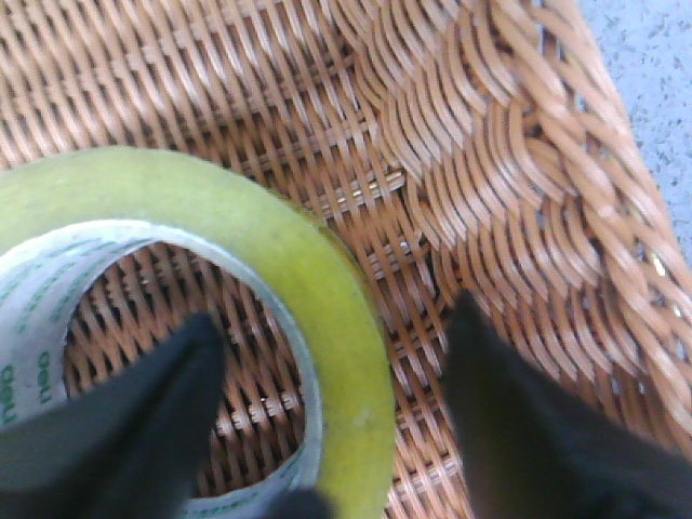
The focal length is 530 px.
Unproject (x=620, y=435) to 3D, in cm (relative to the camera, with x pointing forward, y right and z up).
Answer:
(7.4, 3.8, -2.8)

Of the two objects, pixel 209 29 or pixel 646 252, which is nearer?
pixel 646 252

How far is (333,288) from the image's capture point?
0.107 m

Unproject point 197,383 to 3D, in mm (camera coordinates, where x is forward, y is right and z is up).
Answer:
(103, -29, -29)

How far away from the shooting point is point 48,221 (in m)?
0.110

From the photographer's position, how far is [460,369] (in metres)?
0.114

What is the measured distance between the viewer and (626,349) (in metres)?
0.109

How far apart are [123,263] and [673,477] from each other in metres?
0.145

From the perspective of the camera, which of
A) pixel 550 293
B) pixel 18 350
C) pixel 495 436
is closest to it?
pixel 495 436

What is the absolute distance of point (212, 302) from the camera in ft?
0.528

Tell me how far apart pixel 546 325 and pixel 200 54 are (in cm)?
12.5

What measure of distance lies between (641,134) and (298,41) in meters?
0.111

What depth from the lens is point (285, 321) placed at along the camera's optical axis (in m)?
0.107

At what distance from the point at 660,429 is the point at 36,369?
6.19 inches

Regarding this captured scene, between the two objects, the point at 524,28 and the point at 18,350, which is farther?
the point at 18,350

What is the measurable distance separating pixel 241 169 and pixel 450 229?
0.066 metres

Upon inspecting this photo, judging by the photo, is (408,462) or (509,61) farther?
(408,462)

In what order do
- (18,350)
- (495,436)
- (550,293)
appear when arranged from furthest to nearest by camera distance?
(18,350)
(550,293)
(495,436)

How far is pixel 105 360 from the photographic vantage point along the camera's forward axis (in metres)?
0.163

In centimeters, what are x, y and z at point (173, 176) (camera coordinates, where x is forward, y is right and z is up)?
(10.9, -3.5, 1.2)

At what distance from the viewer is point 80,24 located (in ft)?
0.539

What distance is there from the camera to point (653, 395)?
10.8cm

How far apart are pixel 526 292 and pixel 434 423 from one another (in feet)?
0.175
